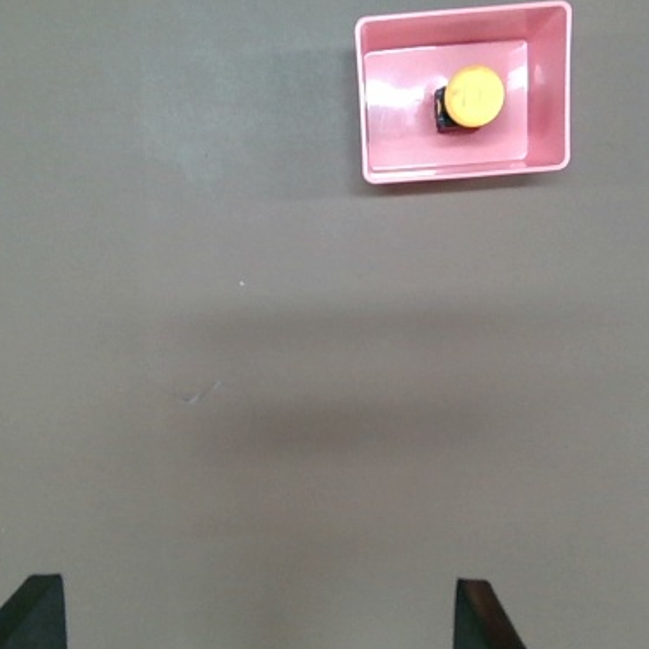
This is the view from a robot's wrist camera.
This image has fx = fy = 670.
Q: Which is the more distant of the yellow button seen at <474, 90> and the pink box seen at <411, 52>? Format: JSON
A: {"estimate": "pink box"}
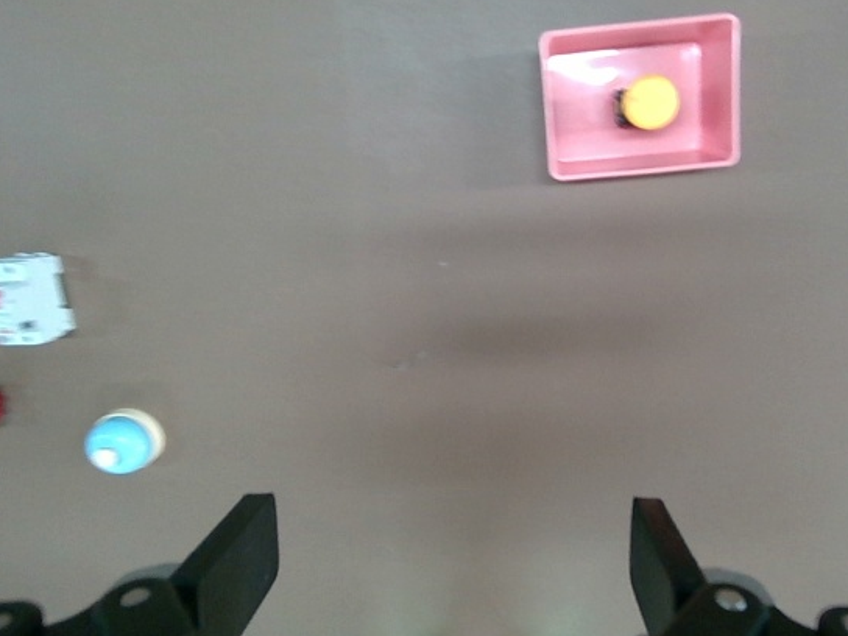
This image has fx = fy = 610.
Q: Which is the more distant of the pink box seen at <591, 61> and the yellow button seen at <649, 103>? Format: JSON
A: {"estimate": "pink box"}
